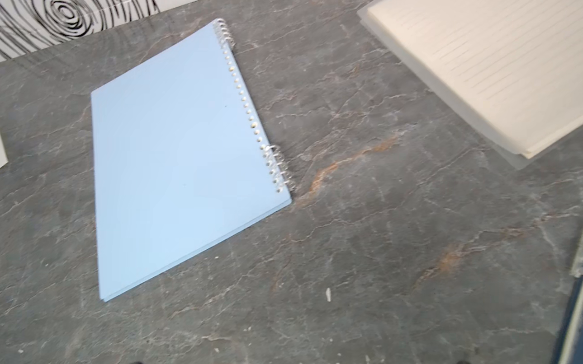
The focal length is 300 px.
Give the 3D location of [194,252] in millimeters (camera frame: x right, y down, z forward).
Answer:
(-82, 56, 255)

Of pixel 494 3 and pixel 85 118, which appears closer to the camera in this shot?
pixel 494 3

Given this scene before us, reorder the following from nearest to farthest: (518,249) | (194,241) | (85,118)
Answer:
(518,249) → (194,241) → (85,118)

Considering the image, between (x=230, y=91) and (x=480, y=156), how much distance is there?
0.801 ft

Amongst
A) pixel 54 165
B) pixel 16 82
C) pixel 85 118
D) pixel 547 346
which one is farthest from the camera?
pixel 16 82

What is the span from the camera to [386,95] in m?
0.279

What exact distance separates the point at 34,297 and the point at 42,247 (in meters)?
0.048

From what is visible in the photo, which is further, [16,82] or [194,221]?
[16,82]

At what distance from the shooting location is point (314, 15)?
0.358m

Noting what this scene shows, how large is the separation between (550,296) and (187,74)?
383mm

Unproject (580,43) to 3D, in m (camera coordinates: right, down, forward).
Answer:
(0.230, -0.102, 0.242)

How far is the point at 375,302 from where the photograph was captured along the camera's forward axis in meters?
0.201

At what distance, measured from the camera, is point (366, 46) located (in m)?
0.314

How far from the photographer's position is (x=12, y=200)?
0.358 m

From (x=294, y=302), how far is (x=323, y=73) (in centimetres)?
21.0

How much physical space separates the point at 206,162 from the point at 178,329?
0.141 m

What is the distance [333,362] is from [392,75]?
0.234m

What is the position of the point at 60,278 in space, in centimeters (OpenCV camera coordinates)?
(-21.7, 8.6, 28.6)

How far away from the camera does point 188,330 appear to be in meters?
0.229

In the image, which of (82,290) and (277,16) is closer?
(82,290)

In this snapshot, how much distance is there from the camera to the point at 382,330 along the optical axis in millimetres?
192

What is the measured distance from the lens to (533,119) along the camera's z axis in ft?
0.732

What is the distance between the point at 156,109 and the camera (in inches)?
13.91
